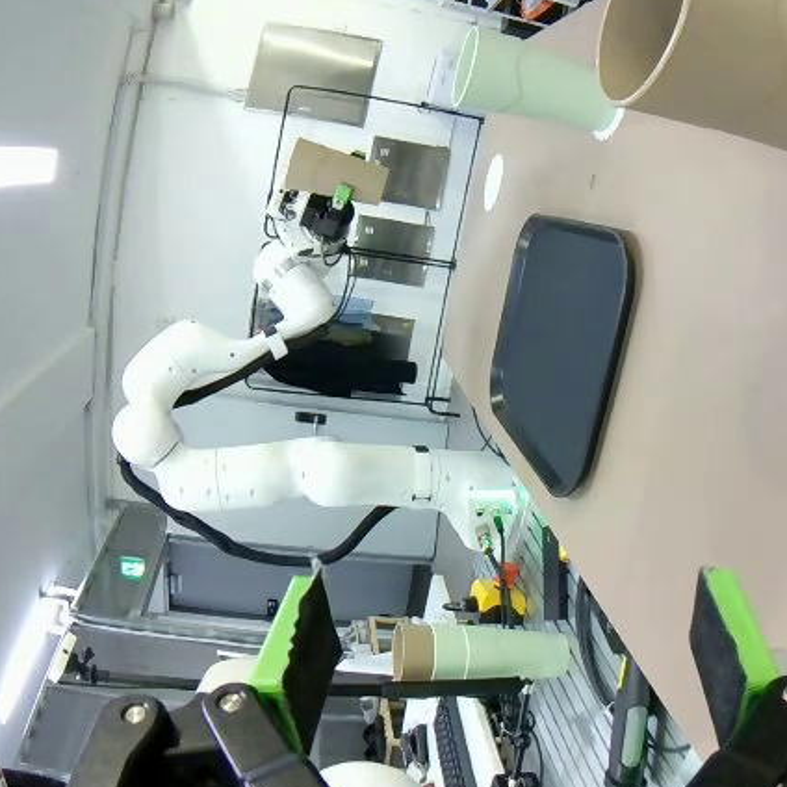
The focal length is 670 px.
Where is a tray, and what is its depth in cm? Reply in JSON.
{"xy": [561, 351], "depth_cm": 71.2}
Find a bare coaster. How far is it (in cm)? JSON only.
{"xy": [492, 180], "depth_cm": 107.6}
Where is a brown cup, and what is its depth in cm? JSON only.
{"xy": [765, 77], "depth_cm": 23.6}
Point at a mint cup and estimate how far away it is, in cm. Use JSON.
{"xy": [533, 84], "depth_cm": 59.8}
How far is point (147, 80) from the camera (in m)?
3.55
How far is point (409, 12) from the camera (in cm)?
383.5
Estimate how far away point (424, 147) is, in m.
4.16
